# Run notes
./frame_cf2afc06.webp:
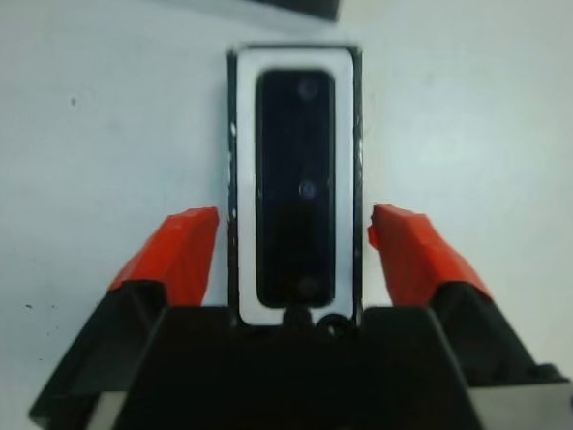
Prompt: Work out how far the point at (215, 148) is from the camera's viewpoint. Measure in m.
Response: 0.132 meters

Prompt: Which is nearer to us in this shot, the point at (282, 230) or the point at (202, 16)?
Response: the point at (282, 230)

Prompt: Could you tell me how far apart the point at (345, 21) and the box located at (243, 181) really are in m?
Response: 0.087 meters

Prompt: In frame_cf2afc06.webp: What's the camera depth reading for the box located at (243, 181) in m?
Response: 0.110 meters

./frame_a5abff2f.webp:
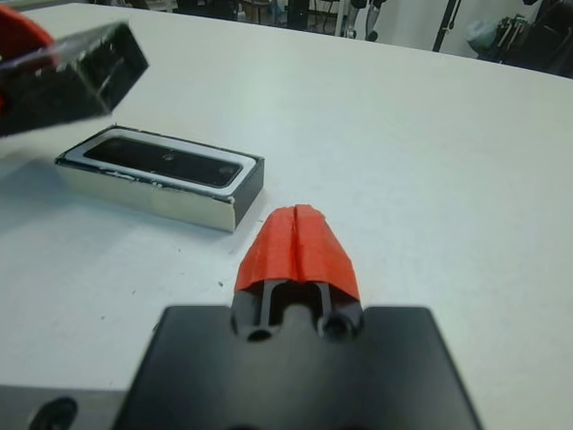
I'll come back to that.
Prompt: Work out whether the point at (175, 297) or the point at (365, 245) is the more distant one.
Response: the point at (365, 245)

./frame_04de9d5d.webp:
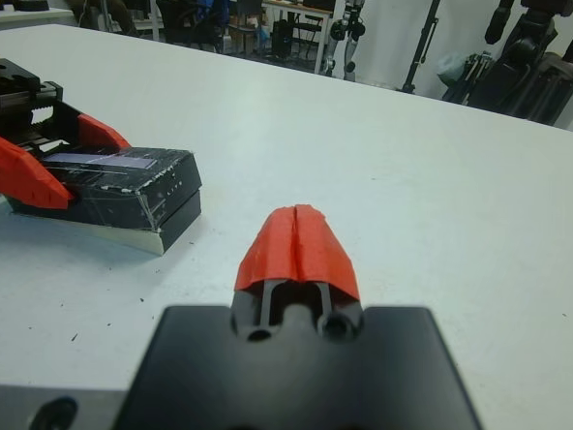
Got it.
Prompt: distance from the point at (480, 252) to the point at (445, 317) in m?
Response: 0.083 meters

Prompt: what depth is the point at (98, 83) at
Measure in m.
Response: 0.406 meters

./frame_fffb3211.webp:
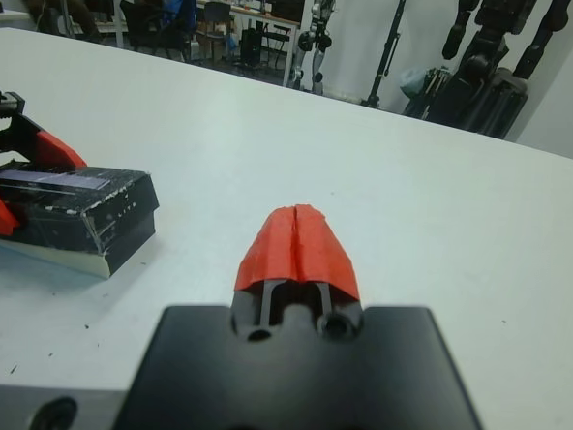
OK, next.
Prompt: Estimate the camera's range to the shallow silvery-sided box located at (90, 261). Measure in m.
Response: 0.161 meters

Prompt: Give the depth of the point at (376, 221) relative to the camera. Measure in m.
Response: 0.267 meters

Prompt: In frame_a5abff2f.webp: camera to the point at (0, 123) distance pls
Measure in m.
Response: 0.151 meters

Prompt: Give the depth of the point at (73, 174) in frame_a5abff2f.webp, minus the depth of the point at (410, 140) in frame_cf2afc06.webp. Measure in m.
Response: 0.031 meters

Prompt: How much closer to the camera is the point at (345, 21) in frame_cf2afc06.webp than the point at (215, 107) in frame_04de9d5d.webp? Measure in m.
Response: 0.256 meters

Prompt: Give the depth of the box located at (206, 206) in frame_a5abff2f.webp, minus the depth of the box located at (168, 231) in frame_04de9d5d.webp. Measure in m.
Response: -0.025 meters

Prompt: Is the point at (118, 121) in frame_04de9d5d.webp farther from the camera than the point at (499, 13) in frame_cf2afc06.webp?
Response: yes

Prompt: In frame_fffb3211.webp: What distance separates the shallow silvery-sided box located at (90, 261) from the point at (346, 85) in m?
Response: 3.242 meters

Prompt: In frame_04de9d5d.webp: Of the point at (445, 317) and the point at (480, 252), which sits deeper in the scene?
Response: the point at (480, 252)

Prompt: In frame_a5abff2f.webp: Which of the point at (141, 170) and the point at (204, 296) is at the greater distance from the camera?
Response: the point at (141, 170)

